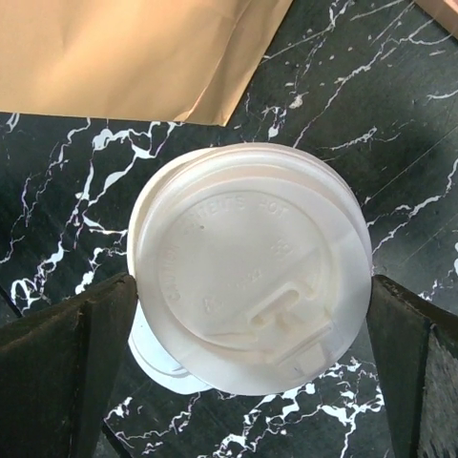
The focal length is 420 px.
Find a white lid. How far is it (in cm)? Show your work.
Position in the image: (250, 238)
Edge pixels: (238, 145), (263, 393)
Span in pixels = √((263 - 238)² + (393 - 145)²) = 249 px
Actual span ≈ 8.9 cm
Distance from the camera = focal length × actual span / span in pixels = 420 × 8.9 / 249 = 15.0 cm
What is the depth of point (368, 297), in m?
0.140
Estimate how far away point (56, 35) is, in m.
0.121
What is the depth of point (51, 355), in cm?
9.0
